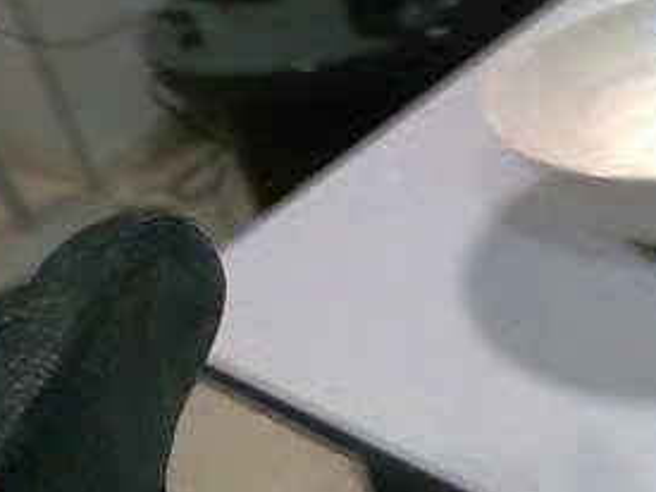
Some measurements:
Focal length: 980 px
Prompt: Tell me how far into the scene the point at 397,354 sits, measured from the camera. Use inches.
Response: 14.5 in from the camera.

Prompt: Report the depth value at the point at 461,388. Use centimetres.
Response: It's about 34.3 cm away.

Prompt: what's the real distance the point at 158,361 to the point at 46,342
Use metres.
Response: Best guess: 0.014 m.

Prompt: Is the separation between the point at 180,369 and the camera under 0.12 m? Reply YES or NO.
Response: YES

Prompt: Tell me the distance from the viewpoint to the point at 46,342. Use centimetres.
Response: Maybe 7.2 cm.

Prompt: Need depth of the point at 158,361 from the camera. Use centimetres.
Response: Roughly 8.5 cm from the viewpoint.

